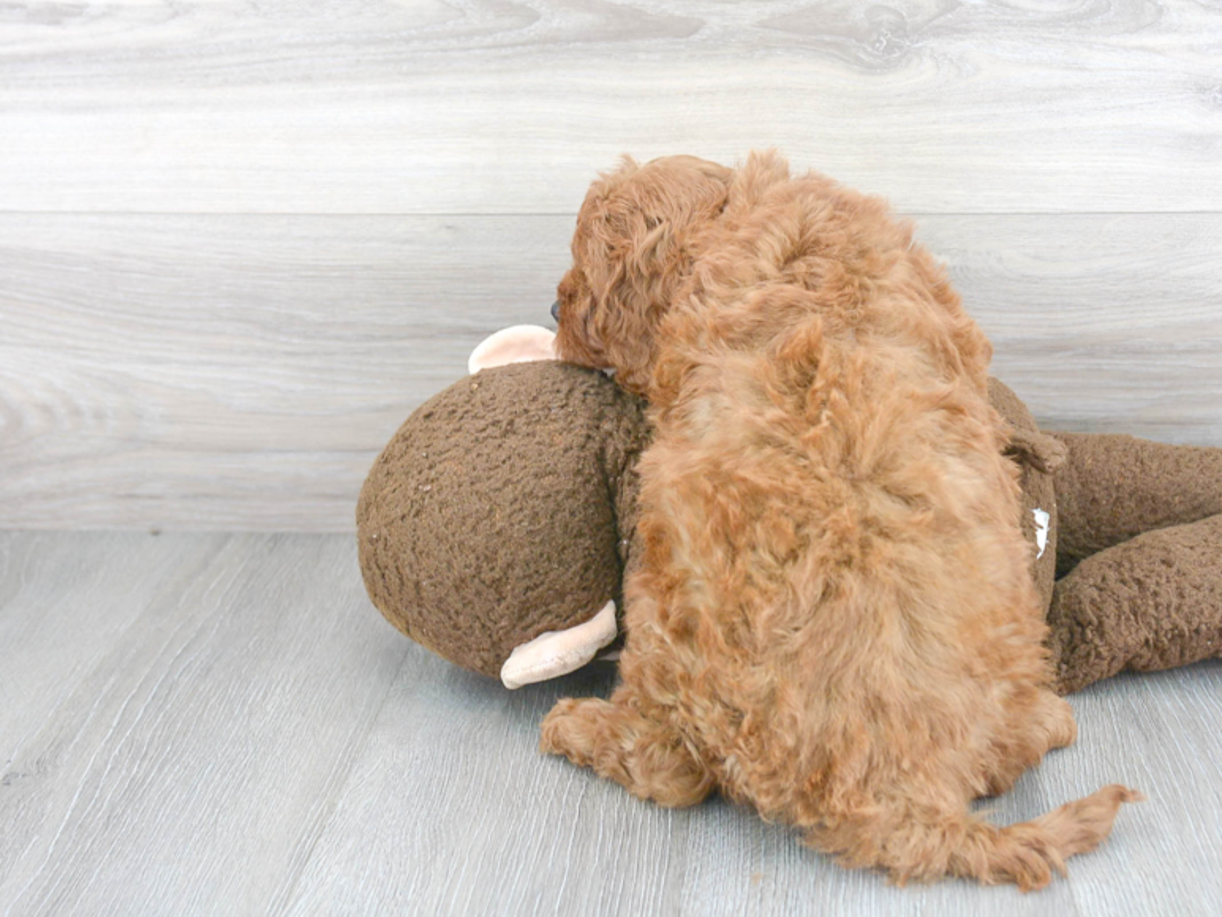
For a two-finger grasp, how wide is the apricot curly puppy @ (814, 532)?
206 millimeters.
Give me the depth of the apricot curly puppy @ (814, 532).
609 millimeters.
